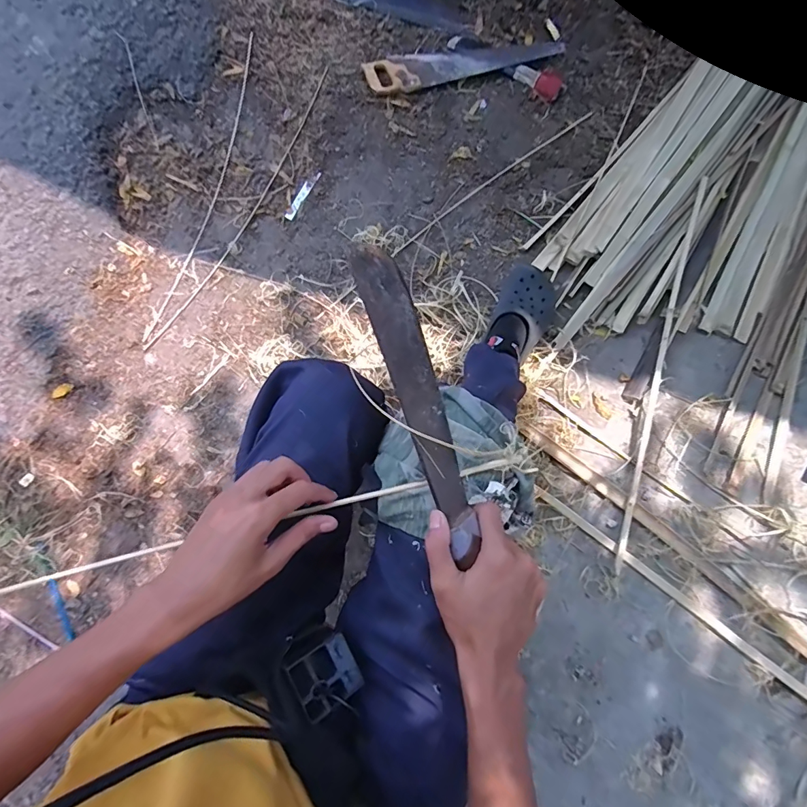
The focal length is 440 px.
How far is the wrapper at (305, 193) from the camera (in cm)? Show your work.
Edges: (318, 172), (287, 221)
True span: about 14.3 cm
Span in pixels = sqrt((318 - 287)^2 + (221 - 172)^2) = 58 px
Distance = focal length * true span / span in pixels = 440 * 14.3 / 58 = 108.5 cm
